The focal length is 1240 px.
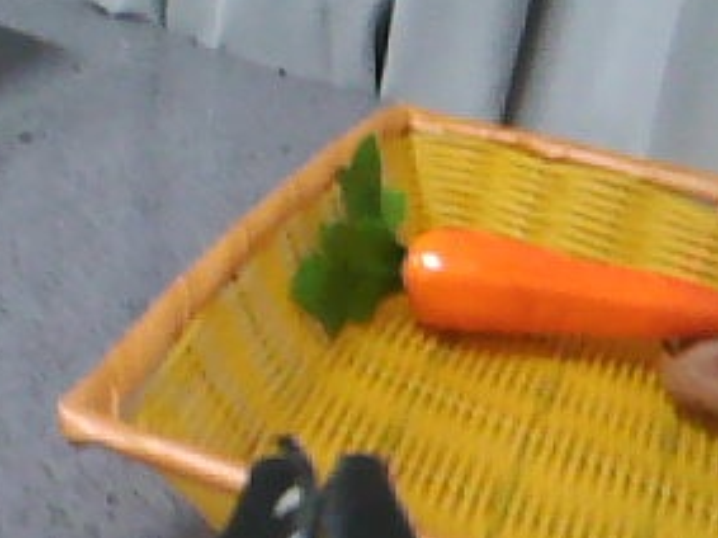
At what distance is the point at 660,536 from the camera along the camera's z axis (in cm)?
41.5

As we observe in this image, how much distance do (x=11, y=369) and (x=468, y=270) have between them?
175 mm

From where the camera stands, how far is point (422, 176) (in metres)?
0.552

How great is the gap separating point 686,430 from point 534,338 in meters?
0.070

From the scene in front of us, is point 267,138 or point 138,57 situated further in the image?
point 138,57

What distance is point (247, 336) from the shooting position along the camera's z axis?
0.417m

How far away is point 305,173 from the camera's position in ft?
1.577

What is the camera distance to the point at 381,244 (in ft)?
1.594

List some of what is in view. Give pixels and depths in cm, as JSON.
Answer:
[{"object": "yellow basket", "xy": [511, 409], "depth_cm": 46.4}]

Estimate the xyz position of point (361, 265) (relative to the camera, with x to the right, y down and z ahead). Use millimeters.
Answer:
(1, -2, 483)

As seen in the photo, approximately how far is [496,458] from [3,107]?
0.353m

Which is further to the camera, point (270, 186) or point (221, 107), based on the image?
point (221, 107)

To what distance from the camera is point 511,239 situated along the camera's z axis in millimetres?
496

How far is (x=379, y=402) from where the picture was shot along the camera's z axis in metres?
0.451

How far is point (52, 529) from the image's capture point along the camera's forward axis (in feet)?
1.268

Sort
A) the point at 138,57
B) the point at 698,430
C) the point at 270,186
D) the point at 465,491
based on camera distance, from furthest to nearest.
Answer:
the point at 138,57
the point at 270,186
the point at 698,430
the point at 465,491

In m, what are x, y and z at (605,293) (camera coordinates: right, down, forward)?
(0.095, 0.009, 0.484)

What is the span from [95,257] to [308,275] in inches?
4.76
